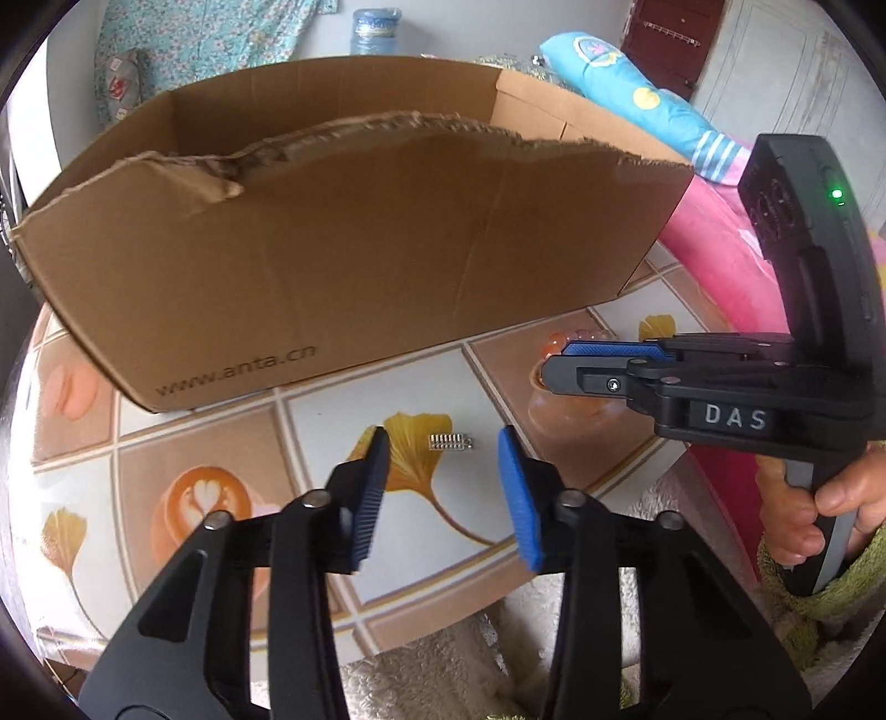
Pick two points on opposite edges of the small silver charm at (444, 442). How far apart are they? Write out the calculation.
Physical span ≈ 1.9 cm
Edges: (428, 442), (472, 442)
Span in the image = 472 − 428 = 44 px
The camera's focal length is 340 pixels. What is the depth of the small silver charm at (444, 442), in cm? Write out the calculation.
Distance from the camera = focal length × physical span ÷ span in the image = 340 × 1.9 ÷ 44 = 14.7 cm
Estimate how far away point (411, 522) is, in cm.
12.0
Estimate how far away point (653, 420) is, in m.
0.166
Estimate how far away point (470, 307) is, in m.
0.156
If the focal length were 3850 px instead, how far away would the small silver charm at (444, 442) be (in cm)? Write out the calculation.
Distance from the camera = focal length × physical span ÷ span in the image = 3850 × 1.9 ÷ 44 = 166.2 cm
